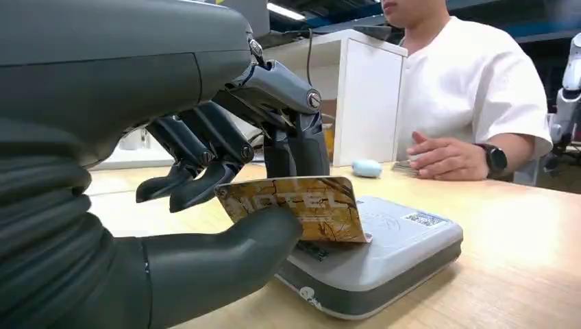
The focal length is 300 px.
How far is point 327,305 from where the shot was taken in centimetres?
14.2

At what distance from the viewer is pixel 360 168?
0.51m

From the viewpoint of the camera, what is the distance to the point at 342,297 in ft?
0.46

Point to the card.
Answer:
[298, 207]
